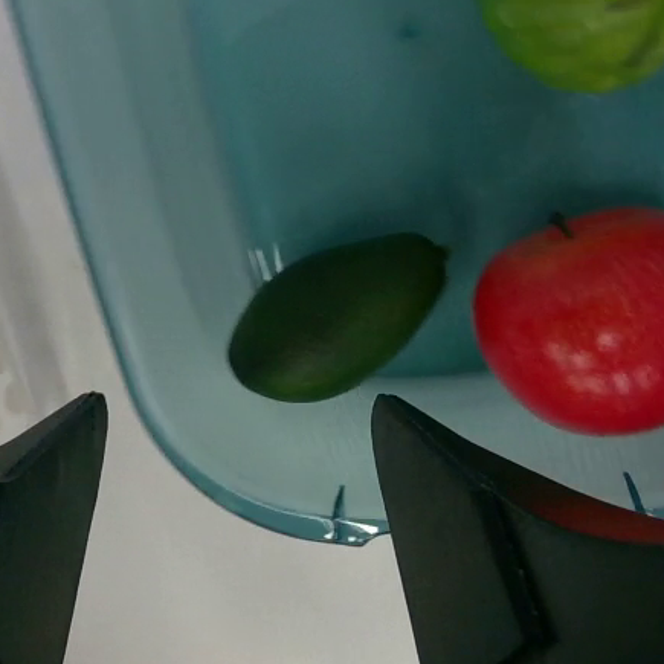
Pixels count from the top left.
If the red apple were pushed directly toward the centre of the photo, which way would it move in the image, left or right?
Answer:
Left
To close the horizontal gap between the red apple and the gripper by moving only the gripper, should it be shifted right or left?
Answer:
Right
